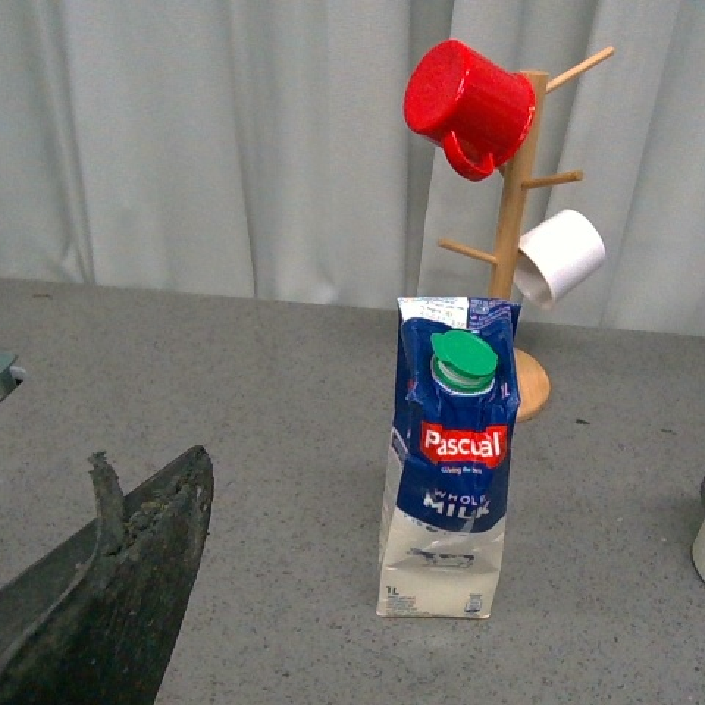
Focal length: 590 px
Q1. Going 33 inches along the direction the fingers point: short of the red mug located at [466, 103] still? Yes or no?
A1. no

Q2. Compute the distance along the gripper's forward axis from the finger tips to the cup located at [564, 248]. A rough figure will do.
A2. 0.41 meters

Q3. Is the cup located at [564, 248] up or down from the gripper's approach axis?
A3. down

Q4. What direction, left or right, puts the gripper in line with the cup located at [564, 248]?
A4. right

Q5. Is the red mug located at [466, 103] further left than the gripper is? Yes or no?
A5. no

